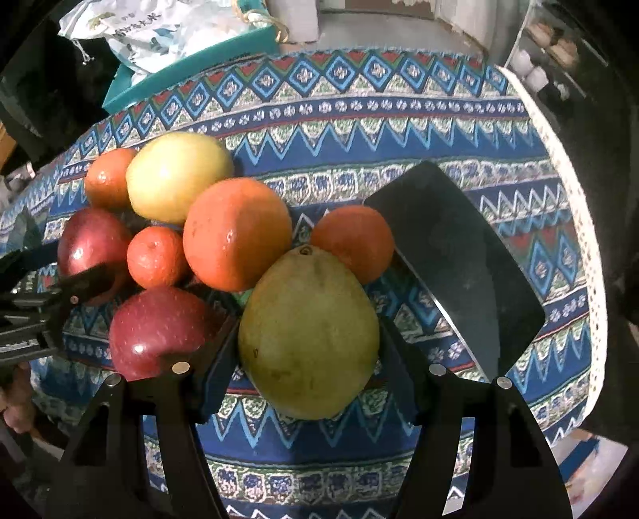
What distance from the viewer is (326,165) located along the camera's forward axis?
18.0cm

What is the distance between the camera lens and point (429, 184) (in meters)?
0.158

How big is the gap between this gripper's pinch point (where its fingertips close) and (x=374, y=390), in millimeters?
59

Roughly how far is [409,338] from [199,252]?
13.5cm

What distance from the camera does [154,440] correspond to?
0.119m

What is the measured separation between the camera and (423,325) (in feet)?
0.465

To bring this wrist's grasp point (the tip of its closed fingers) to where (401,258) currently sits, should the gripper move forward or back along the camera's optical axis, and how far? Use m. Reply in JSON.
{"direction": "forward", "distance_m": 0.025}

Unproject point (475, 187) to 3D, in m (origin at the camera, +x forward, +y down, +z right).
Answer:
(0.157, -0.056, 0.131)

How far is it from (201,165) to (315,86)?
0.133 meters

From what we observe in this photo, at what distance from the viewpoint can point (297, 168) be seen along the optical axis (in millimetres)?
182

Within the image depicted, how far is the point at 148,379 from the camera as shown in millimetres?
64

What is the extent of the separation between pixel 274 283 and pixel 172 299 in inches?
2.48

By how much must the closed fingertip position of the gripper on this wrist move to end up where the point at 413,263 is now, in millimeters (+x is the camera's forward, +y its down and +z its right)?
(16, -33, 64)

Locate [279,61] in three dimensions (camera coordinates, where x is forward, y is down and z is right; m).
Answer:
(0.188, -0.197, -0.029)

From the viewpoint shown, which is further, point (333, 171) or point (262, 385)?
point (333, 171)

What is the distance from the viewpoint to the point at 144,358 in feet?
0.314

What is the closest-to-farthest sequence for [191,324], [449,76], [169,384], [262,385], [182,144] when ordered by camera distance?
[169,384]
[262,385]
[191,324]
[182,144]
[449,76]

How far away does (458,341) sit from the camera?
0.437 ft

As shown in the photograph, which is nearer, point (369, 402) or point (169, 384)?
point (169, 384)

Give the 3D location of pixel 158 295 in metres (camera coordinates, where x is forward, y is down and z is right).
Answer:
(0.115, 0.020, -0.081)

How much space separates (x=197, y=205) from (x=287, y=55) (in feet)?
0.626

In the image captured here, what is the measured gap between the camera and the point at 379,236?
0.406 feet

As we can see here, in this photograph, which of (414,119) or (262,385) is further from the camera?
(414,119)

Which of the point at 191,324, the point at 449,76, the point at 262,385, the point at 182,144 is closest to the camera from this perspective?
the point at 262,385

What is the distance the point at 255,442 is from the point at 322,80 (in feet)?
0.958

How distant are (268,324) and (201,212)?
74 millimetres

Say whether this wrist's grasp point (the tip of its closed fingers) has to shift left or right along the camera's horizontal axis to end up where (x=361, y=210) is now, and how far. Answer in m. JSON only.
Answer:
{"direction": "right", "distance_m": 0.027}
